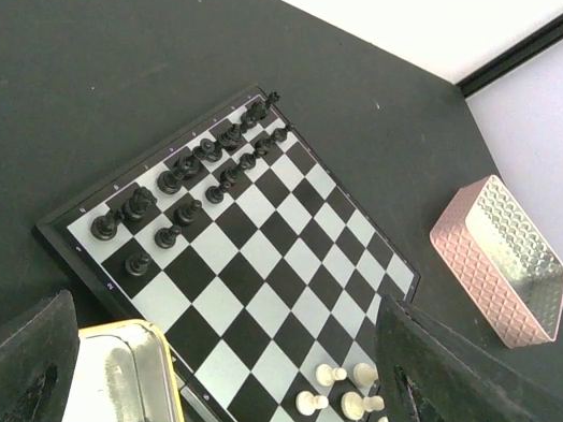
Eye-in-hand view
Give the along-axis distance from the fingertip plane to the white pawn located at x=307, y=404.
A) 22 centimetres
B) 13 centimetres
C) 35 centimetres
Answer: B)
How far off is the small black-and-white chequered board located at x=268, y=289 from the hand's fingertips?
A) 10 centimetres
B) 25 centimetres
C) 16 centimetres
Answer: B)
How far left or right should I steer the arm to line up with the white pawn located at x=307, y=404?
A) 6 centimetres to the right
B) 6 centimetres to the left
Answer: A)
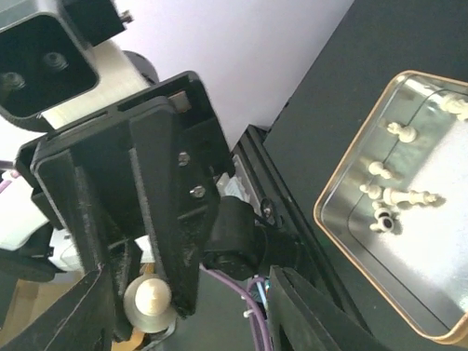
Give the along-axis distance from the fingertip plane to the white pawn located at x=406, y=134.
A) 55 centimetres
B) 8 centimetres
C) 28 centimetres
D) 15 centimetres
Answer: C)
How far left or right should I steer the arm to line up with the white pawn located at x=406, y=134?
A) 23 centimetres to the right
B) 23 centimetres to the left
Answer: A)
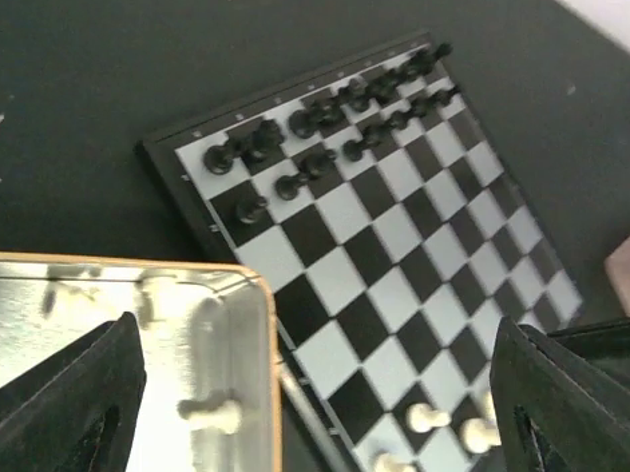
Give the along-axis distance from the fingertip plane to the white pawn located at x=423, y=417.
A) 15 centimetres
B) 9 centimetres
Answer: A)
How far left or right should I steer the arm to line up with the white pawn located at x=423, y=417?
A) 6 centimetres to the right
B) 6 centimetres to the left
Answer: A)
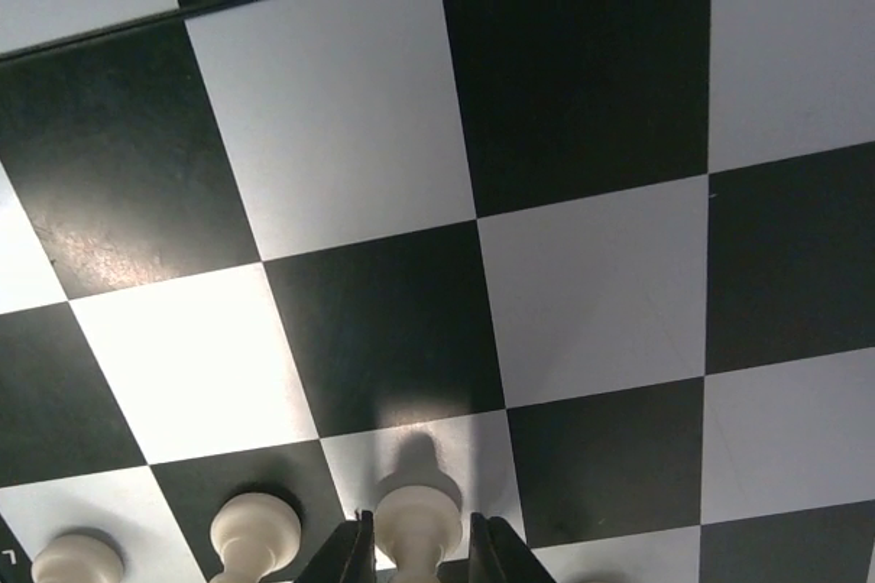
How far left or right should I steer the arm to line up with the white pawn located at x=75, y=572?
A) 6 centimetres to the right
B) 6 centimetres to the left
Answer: B)
